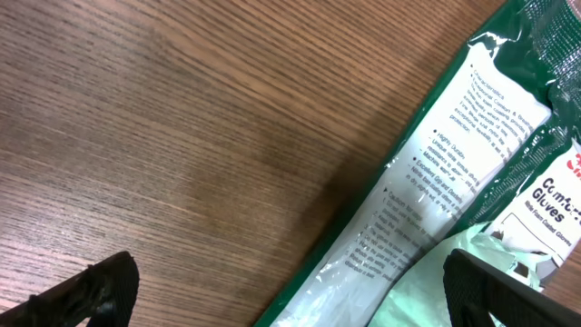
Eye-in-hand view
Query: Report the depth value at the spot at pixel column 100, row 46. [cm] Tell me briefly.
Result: Depth: 11 centimetres.
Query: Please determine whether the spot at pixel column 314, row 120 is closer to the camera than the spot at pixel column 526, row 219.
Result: Yes.
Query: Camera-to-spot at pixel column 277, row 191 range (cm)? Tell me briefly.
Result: About 14 centimetres from the camera.
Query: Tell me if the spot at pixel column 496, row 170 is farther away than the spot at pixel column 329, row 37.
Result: Yes.
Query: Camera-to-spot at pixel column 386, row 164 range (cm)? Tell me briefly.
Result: Depth: 14 centimetres.
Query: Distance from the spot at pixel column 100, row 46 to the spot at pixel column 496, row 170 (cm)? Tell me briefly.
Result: It comes to 19 centimetres.
